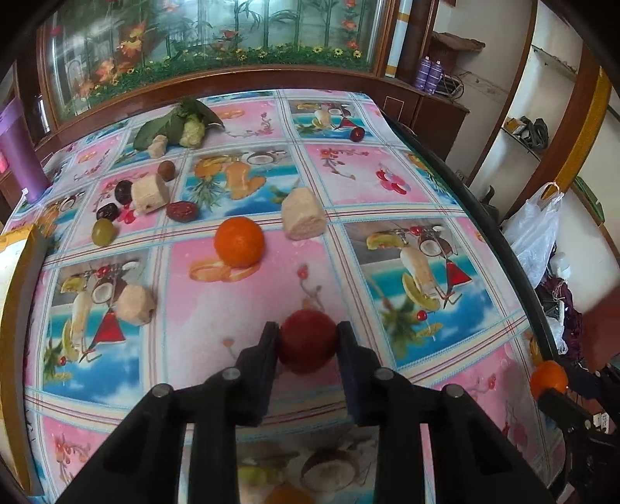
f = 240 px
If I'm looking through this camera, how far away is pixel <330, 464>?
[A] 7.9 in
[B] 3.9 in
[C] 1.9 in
[B] 3.9 in
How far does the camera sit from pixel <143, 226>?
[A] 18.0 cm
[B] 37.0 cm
[A] 18.0 cm
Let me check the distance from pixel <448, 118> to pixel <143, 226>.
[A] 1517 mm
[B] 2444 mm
[A] 1517 mm
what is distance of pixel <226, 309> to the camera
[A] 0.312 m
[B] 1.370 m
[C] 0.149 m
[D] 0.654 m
[C] 0.149 m
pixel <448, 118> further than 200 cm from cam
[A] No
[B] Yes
[A] No
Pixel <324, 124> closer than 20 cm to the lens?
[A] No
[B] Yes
[A] No
